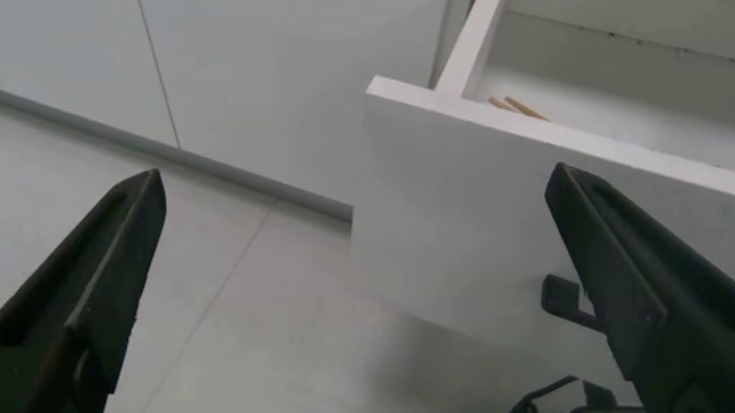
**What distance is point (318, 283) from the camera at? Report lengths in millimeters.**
Roughly 765 mm from the viewpoint.

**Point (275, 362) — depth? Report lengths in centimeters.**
Maybe 69.1 cm.

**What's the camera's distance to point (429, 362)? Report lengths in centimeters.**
It's about 70.1 cm away.

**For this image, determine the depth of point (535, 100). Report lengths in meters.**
Depth: 0.549 m.

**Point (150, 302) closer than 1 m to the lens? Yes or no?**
Yes

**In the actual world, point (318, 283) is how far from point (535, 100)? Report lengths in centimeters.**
~39.0 cm

